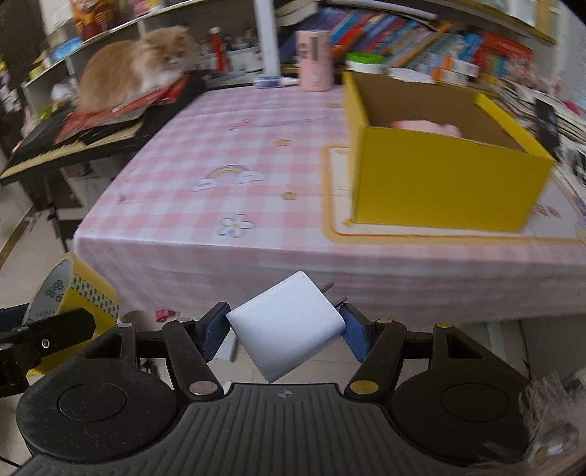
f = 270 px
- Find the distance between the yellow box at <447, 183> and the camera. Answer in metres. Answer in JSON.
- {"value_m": 0.238}
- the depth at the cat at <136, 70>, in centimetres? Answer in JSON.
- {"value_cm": 54.6}
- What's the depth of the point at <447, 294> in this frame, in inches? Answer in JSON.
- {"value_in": 11.8}
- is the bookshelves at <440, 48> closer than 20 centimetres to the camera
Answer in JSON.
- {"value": false}
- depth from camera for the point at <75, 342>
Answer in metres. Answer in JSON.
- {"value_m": 0.108}
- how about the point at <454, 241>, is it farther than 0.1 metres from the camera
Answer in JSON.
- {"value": true}
